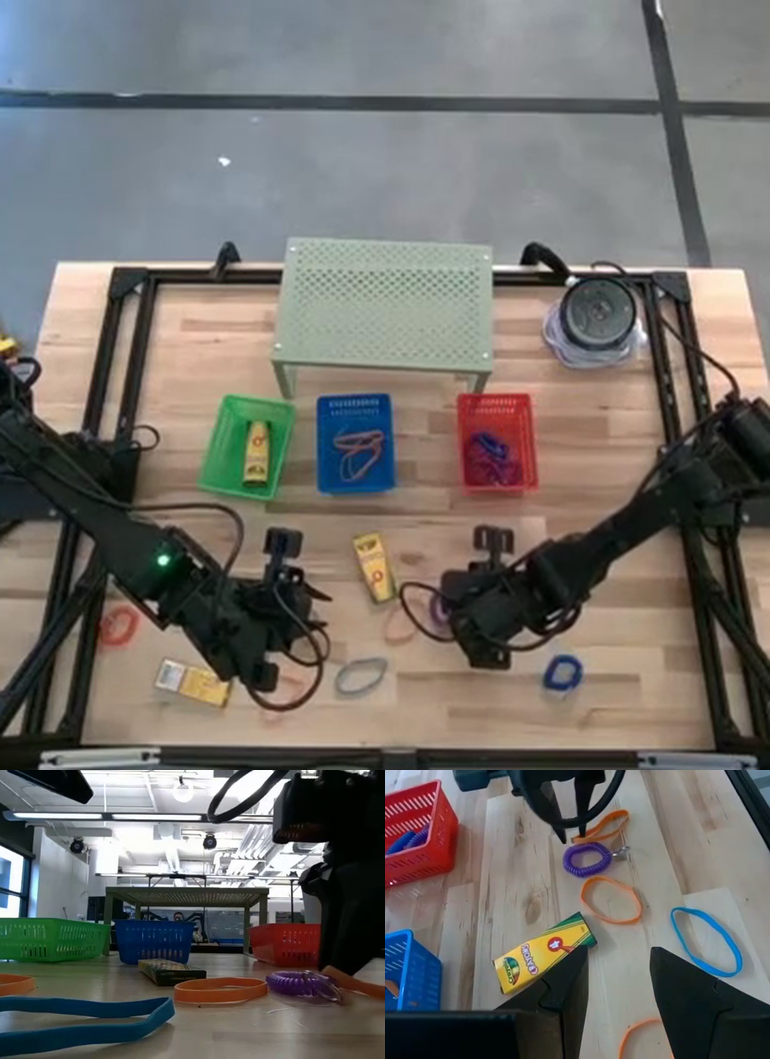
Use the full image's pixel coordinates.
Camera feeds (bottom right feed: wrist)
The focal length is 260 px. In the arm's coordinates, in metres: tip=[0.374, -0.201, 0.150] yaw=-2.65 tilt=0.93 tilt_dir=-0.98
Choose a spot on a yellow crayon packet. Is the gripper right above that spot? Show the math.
Yellow crayon packet: pixel (544, 952)
Where the gripper would land: (628, 1022)
Error right in the picture: about -0.074 m
Error up in the picture: about 0.061 m
Picture right, in the arm's axes = (cos(yaw), sin(yaw)) = (cos(-2.65), sin(-2.65)) = (-0.882, -0.472)
Picture up, in the arm's axes = (-sin(yaw), cos(yaw)) = (0.472, -0.882)
Move = error right * picture right + error up * picture up = -0.074 * (-0.882, -0.472) + 0.061 * (0.472, -0.882) = (0.094, -0.019) m
Goal = tip + move = (0.374, -0.201) + (0.094, -0.019) = (0.468, -0.220) m
Length of the move = sqrt(0.094^2 + (-0.019)^2) = 0.096 m
Lined up (within 0.02 m)? 0.096 >= 0.02, so no
